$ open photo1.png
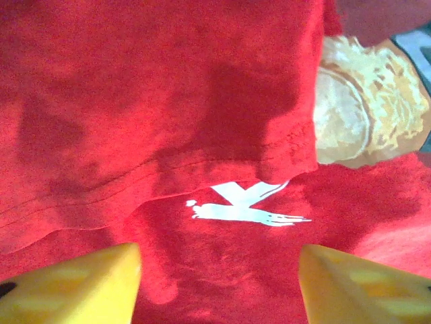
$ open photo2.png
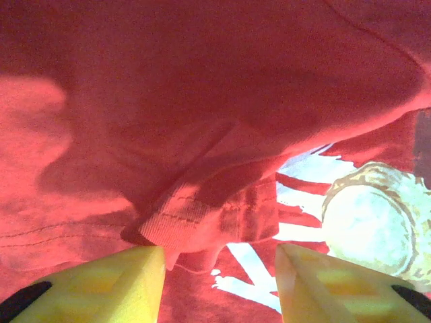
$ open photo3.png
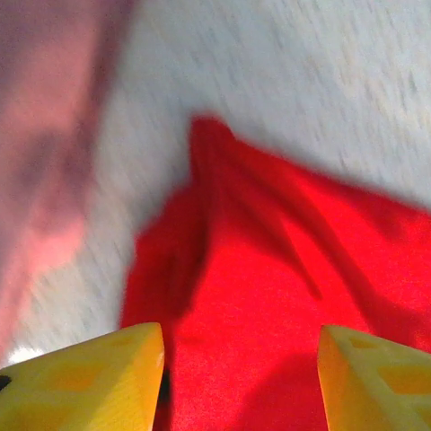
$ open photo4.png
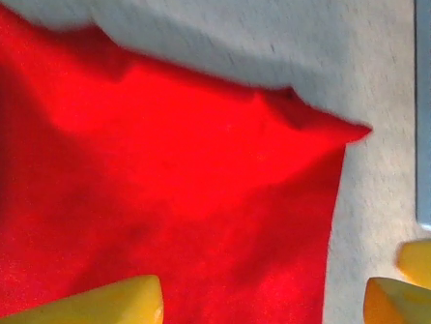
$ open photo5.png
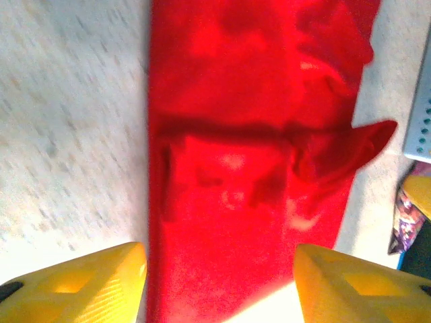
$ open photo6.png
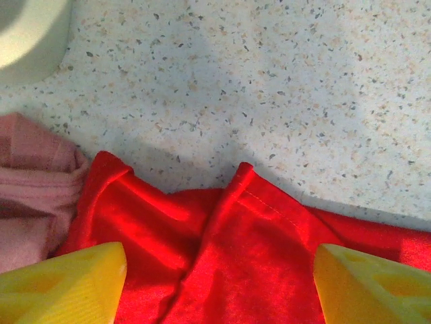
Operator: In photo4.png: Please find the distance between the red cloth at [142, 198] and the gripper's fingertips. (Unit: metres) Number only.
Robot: 0.100
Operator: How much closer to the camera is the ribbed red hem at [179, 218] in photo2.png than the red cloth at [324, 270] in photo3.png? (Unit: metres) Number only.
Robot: 0.099
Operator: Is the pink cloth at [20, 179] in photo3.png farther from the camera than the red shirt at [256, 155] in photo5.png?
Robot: no
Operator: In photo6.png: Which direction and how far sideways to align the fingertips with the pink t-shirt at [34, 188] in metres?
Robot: 0.090 to the left
